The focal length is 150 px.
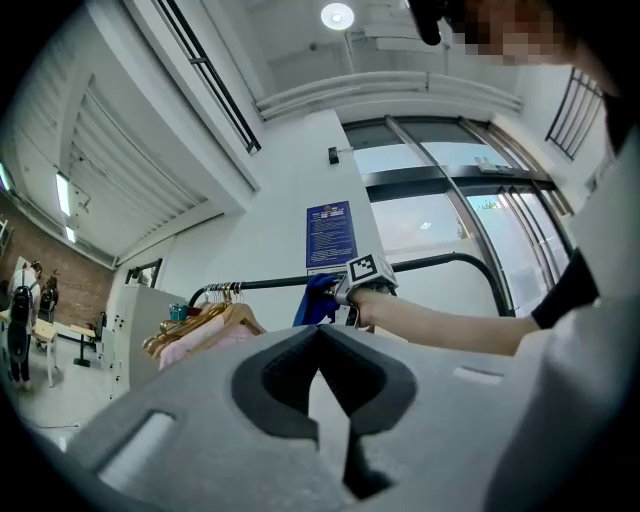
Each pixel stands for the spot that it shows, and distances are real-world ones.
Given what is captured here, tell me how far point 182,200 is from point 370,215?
192.8 centimetres

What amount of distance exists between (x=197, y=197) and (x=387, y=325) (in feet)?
6.349

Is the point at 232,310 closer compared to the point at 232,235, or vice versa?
the point at 232,310

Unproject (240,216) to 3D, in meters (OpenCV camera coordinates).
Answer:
(-0.692, -0.336, 1.230)

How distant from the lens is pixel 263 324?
77.4 centimetres

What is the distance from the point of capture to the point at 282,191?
47.34 inches

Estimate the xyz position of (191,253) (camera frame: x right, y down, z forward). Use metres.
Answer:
(-1.267, -0.008, 1.244)

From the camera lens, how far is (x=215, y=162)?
89.1 cm

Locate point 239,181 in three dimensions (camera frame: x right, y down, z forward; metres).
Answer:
(-0.693, -0.640, 1.160)

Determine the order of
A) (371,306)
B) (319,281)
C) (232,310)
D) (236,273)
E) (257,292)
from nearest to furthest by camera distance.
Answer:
(371,306) → (319,281) → (232,310) → (257,292) → (236,273)

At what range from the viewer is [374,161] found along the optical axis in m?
1.680

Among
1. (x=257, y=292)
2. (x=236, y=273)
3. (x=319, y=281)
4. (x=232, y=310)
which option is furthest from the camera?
(x=236, y=273)

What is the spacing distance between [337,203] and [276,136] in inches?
71.46

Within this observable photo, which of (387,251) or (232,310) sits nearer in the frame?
(232,310)

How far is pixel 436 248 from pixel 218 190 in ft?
5.801

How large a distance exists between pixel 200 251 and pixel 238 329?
1235 millimetres

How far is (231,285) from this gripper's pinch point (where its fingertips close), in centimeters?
45.5

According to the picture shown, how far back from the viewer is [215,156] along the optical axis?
2.902ft

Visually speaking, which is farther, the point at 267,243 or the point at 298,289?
the point at 267,243

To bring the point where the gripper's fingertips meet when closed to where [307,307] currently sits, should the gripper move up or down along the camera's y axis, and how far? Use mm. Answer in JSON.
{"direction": "down", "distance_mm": 65}

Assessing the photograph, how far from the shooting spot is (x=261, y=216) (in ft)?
3.750

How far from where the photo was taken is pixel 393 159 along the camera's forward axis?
161.5 centimetres

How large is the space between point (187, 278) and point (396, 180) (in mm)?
2139

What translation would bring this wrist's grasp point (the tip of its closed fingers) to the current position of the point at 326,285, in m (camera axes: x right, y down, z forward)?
(0.010, 0.017, 0.225)

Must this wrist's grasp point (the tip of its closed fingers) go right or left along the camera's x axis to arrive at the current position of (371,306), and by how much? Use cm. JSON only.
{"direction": "right", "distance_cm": 8.6}

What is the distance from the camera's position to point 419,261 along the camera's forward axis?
336 mm

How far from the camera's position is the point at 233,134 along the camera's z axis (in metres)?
0.953
